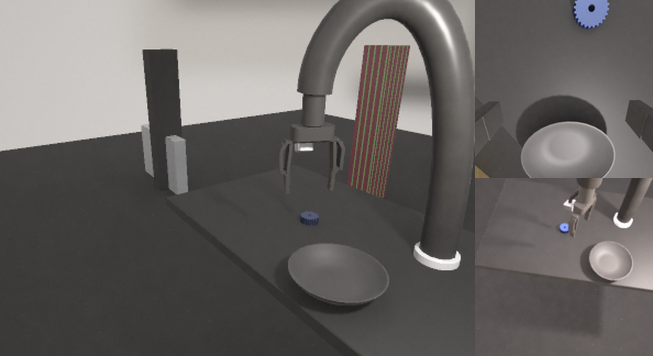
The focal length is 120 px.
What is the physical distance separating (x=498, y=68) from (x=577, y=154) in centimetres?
25.3

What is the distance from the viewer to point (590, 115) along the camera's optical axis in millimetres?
245

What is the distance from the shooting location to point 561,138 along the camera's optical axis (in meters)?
0.26

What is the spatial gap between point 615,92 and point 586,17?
5.57 inches

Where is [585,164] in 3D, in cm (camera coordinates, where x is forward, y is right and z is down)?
(27.9, 5.1, 18.0)

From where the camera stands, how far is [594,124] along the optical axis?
25.3cm

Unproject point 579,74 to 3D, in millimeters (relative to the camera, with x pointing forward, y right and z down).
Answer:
(214, 29, -26)

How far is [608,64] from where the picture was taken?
209 millimetres

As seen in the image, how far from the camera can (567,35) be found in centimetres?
19.0

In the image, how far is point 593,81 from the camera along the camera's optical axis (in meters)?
0.22

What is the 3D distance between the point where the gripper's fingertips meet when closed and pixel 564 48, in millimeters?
139

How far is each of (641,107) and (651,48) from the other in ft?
0.59

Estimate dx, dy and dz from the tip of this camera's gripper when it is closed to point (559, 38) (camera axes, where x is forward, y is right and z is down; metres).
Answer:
(0.104, -0.007, -0.099)

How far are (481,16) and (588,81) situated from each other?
7.94 inches

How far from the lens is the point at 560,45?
0.20m

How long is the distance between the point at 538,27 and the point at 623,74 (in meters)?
0.17

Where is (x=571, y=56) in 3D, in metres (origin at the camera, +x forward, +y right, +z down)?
(0.202, 0.013, -0.057)

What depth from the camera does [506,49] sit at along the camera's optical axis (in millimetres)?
196

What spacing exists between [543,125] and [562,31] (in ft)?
0.61

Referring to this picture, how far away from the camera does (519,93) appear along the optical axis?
0.736 feet
